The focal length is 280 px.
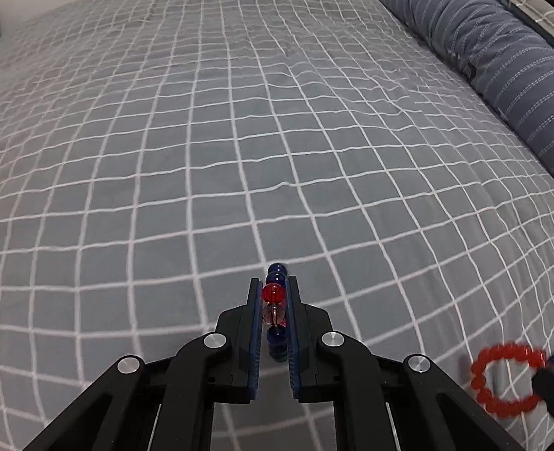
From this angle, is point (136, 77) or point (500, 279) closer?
point (500, 279)

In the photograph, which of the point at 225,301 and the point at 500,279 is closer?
the point at 225,301

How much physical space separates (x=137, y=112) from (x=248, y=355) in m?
0.330

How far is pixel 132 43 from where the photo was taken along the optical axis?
0.432m

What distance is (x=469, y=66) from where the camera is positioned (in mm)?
474

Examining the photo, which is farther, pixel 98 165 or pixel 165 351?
pixel 98 165

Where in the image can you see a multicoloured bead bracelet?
[275,310]

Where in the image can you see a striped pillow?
(514, 60)

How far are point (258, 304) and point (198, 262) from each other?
108 mm

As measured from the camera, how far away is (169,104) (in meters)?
0.311

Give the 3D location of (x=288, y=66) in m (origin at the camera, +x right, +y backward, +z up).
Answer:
(0.020, -0.400, 0.257)

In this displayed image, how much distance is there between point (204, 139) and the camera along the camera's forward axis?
0.900ft

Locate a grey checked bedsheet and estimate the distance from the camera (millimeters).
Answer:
[206,128], 285 millimeters

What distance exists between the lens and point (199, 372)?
6.1cm

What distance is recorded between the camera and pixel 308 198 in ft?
0.791

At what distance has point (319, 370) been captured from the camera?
68 millimetres

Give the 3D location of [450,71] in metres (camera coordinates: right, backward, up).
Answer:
(0.448, -0.533, 0.392)

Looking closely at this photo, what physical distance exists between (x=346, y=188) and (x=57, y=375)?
0.291m

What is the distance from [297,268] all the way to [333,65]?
39.5cm

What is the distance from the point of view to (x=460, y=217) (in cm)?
25.0
